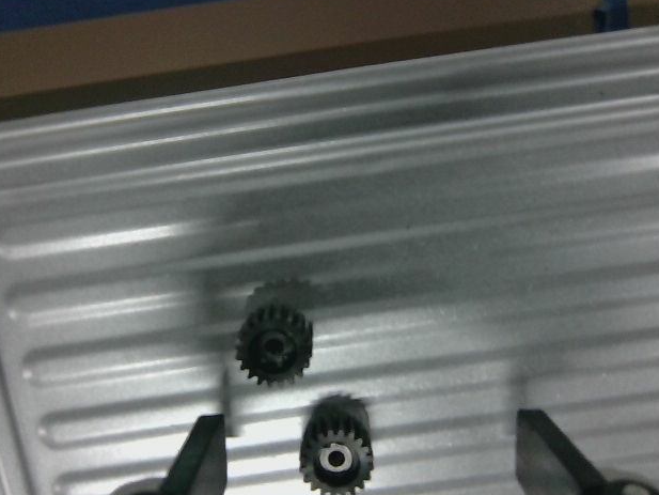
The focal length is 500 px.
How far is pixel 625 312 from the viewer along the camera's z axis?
0.15m

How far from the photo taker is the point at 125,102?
138 mm

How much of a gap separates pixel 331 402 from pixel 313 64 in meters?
0.10

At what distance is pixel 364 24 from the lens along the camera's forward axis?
13.6 centimetres

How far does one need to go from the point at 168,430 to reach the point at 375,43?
12.9 centimetres

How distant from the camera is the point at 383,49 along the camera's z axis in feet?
0.45

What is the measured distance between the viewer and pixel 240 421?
15.1 cm

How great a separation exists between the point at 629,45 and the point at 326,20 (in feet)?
0.27

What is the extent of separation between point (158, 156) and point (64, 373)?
0.233 feet

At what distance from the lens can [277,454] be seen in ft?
0.50

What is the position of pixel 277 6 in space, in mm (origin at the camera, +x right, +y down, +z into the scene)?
(-14, -66, 135)

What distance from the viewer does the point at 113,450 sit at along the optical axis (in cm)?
15.2

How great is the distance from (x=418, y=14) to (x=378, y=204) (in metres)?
0.05

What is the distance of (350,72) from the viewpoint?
13.7 centimetres

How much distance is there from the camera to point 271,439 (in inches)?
6.00

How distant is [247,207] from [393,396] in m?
0.07

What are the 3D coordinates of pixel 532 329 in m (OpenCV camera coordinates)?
(0.060, 0.025, 0.148)

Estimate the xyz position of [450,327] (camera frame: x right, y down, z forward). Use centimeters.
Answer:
(3.6, 2.4, 14.8)
